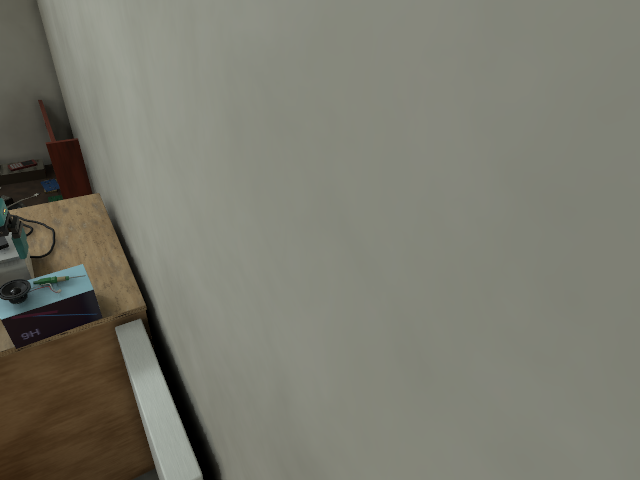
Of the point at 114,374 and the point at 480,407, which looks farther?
the point at 114,374

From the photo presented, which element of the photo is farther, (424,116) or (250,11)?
(250,11)

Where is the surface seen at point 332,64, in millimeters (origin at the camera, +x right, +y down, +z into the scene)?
(5, -76, 185)

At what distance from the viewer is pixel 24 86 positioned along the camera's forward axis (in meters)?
1.91

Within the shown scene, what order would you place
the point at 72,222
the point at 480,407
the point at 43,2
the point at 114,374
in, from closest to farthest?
the point at 480,407 → the point at 114,374 → the point at 72,222 → the point at 43,2

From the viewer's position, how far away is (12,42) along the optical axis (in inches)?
70.93

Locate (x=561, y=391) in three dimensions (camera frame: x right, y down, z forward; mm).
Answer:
(74, 46, 131)

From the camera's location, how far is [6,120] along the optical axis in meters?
1.94

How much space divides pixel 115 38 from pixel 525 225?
0.62 m

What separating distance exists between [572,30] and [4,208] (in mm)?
916

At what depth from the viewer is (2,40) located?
1.78 m

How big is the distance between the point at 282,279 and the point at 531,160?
0.20 meters

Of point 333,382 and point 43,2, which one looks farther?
point 43,2

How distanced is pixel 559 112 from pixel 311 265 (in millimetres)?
166

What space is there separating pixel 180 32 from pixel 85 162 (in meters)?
1.77

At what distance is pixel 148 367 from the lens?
0.93m

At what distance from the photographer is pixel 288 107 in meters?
0.23

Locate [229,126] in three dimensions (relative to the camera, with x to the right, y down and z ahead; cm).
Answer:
(-6.5, -8.1, 30.7)

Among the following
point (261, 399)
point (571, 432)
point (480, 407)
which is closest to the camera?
point (571, 432)

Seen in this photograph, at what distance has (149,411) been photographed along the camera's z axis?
854 millimetres

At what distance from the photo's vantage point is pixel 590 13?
0.10m

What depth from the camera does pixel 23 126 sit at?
6.537ft

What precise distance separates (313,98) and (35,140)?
232.3 centimetres
